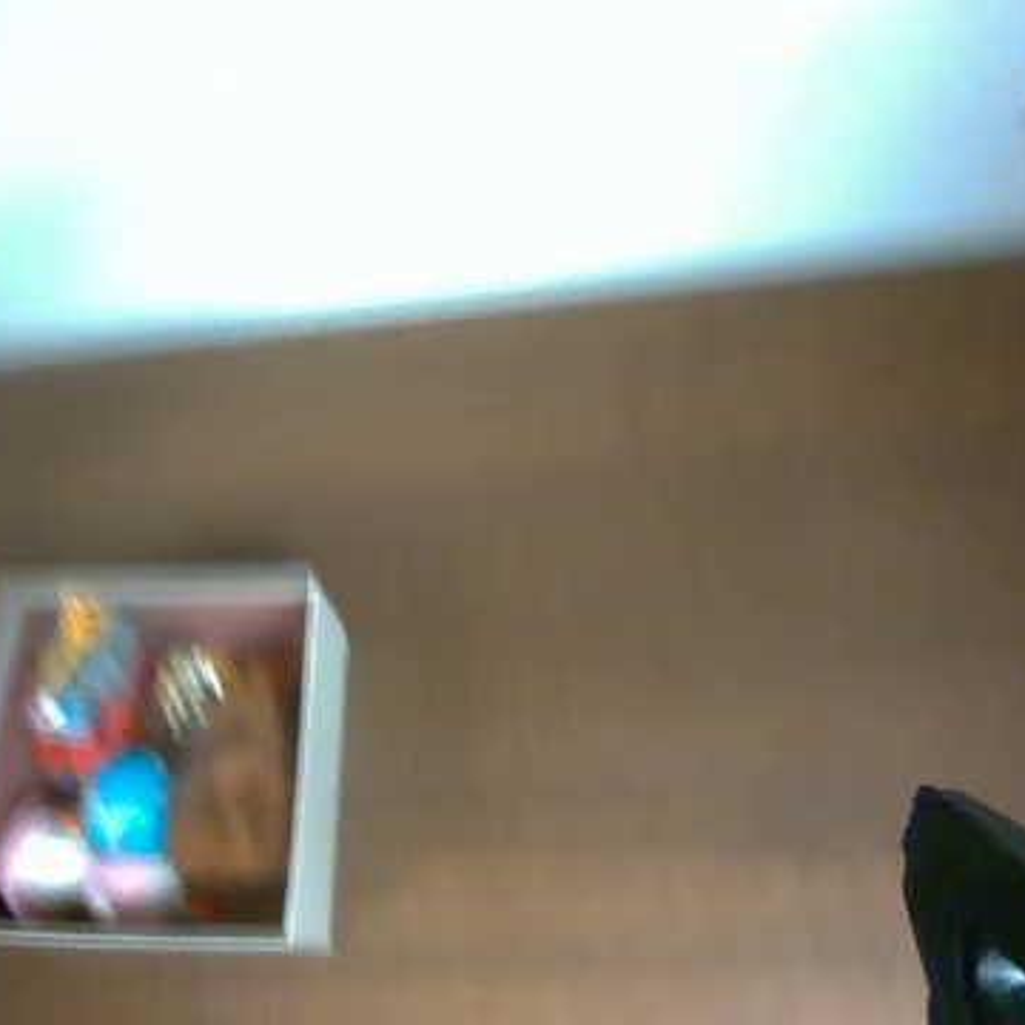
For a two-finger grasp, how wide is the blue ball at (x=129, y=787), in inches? about 1.8 in
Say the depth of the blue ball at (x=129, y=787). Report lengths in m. about 0.516 m
